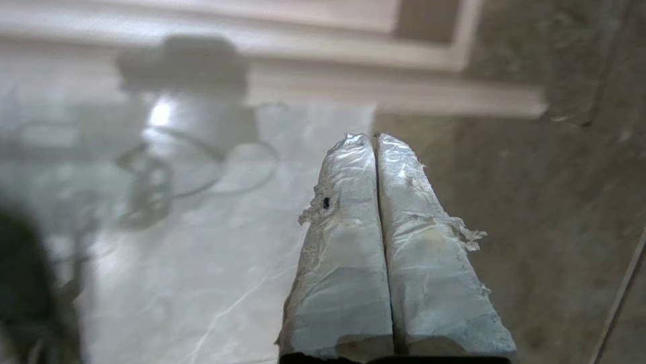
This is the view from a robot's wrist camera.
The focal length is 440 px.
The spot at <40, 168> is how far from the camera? Approx. 64.8 centimetres
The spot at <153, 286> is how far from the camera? Approx. 79.6 centimetres
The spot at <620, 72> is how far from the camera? Approx. 34.8 centimetres
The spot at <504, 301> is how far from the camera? Approx. 49.3 centimetres
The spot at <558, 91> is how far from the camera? Approx. 40.5 centimetres
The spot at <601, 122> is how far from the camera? Approx. 36.5 centimetres
